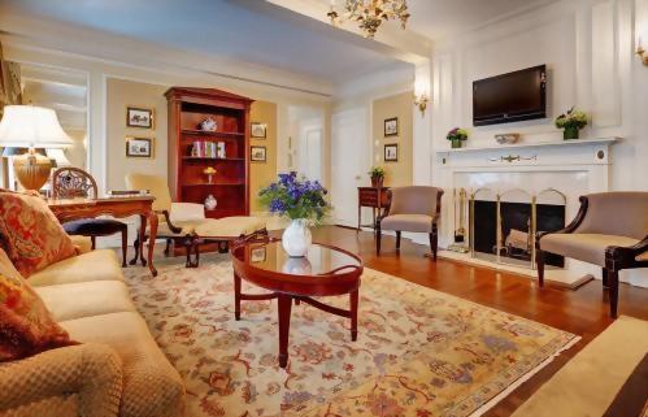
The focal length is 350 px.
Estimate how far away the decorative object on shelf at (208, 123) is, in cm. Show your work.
Edge pixels: (199, 124), (217, 124)
Physical size: about 26.4 cm
Size in pixels = 217 - 199 = 18 px
Depth = focal length * physical size / size in pixels = 350 * 26.4 / 18 = 513.3 cm
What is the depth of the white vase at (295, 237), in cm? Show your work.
Edge pixels: (296, 218), (296, 257)
Physical size: about 24.1 cm
Size in pixels = 257 - 218 = 39 px
Depth = focal length * physical size / size in pixels = 350 * 24.1 / 39 = 216.3 cm
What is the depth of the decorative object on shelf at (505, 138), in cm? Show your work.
Edge pixels: (494, 139), (520, 137)
Physical size: about 27.5 cm
Size in pixels = sqrt((520 - 494)^2 + (139 - 137)^2) = 26 px
Depth = focal length * physical size / size in pixels = 350 * 27.5 / 26 = 370.2 cm
